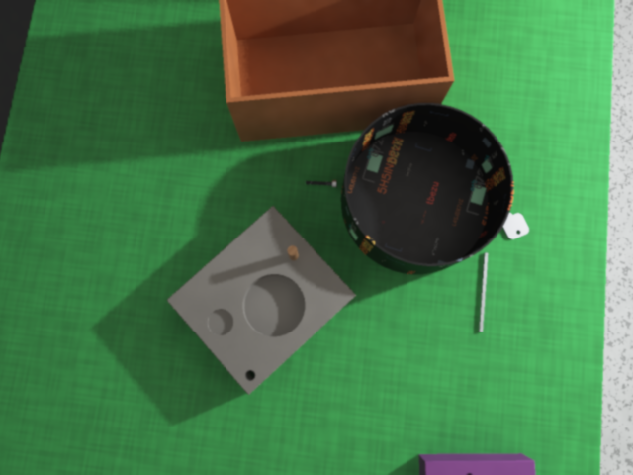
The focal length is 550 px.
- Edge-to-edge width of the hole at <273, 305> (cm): 4.7
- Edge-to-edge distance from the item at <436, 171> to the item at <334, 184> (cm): 0.4
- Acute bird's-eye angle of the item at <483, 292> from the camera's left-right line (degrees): 83
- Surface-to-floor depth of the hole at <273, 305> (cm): 1.1
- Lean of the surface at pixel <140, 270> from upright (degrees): 90
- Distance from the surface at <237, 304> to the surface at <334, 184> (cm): 12.6
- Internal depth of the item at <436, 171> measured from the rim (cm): 5.5
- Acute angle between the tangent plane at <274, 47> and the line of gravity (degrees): 90
